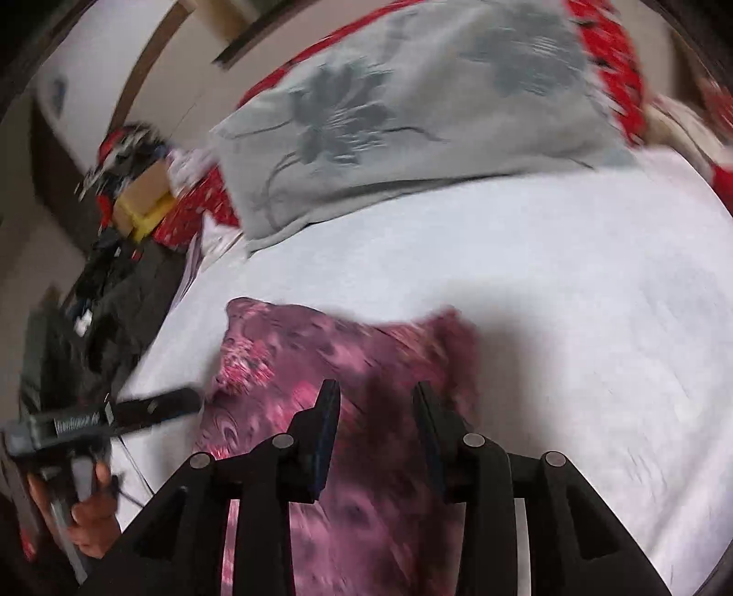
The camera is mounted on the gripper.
range to the surface at (369, 99) (cm):
26.3
range to the surface at (331, 83) (cm):
26.7
range to the surface at (404, 492) (cm):
11.9
